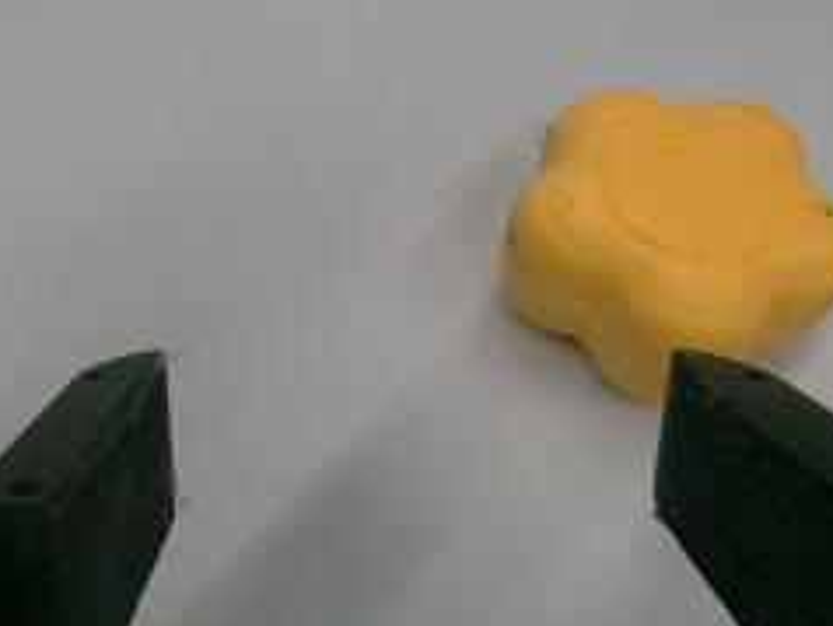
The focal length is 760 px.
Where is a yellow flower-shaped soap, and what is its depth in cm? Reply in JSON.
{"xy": [684, 232], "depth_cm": 13.7}
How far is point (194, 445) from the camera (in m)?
0.153
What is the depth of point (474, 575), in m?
0.141
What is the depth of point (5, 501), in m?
0.067
